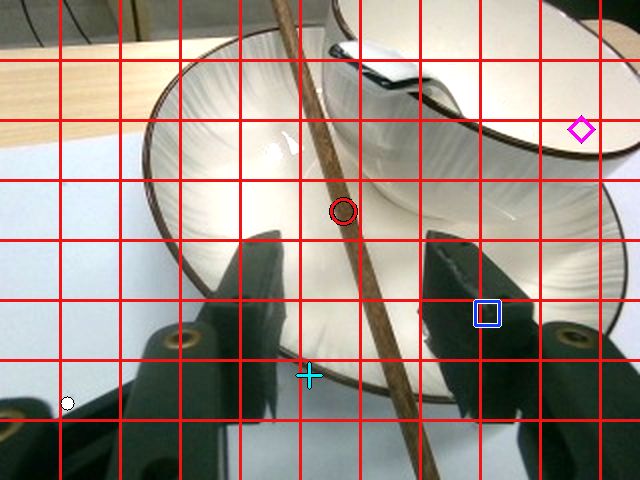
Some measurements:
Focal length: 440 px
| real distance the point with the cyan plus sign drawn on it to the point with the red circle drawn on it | 5.7 centimeters. |
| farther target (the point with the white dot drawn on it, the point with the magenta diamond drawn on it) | The point with the magenta diamond drawn on it. |
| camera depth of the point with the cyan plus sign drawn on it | 14.1 centimeters. |
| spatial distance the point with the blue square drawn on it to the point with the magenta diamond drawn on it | 12.6 centimeters. |
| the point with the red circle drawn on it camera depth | 11.9 centimeters. |
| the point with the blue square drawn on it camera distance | 7.2 centimeters. |
